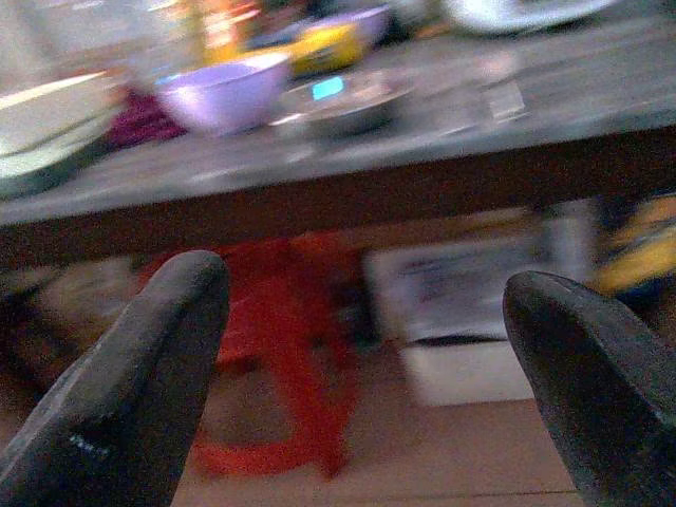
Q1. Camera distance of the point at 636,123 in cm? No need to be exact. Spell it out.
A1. Thirty-four centimetres.

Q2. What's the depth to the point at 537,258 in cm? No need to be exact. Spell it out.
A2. Ninety centimetres.

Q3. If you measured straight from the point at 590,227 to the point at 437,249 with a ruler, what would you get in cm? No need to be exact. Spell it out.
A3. Thirty-one centimetres.

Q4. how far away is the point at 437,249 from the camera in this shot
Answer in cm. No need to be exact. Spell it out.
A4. Ninety-six centimetres.

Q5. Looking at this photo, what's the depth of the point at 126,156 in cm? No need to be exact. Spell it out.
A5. Fifty-two centimetres.

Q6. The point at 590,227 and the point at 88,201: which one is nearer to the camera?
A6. The point at 88,201.

